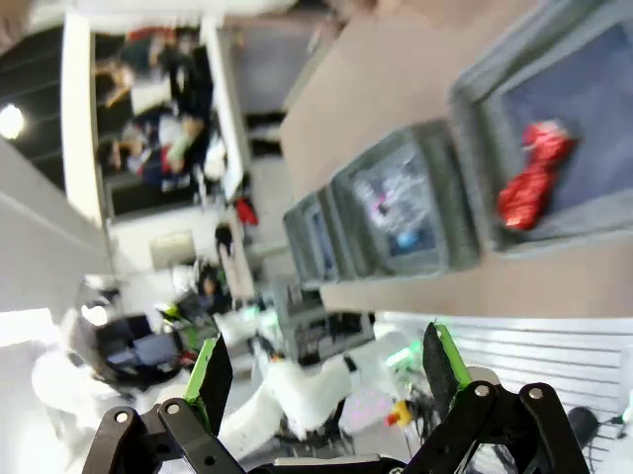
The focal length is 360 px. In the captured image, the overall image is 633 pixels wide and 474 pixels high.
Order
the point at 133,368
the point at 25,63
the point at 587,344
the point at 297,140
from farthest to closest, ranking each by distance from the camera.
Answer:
the point at 25,63 → the point at 297,140 → the point at 587,344 → the point at 133,368

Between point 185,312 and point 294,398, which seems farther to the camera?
point 294,398

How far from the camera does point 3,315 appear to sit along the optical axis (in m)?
1.65

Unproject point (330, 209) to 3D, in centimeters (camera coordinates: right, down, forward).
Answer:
(3.9, -8.0, 79.6)

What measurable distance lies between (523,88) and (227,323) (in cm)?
256.1

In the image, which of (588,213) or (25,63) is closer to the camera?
(588,213)

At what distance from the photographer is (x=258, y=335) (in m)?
2.83

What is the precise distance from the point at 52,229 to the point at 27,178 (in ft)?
2.42

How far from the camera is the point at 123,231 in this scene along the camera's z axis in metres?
5.66

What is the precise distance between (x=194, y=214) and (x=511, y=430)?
6381mm

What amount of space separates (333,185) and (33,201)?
3.21 m

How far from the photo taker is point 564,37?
0.26m

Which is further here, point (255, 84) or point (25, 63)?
point (25, 63)

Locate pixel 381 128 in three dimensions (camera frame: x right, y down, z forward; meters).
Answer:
(0.129, -0.222, 0.654)

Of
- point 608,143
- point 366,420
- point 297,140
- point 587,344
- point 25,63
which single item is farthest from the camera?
point 25,63

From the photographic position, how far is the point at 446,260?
464 millimetres

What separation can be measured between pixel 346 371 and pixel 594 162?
78.9 cm

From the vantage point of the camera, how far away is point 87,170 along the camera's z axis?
5145 mm

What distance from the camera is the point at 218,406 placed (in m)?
0.12

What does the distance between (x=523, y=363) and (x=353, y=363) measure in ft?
1.52

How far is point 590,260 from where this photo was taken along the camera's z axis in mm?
326

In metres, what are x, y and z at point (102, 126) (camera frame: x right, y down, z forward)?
(-3.733, -2.118, 5.439)

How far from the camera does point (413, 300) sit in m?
0.69
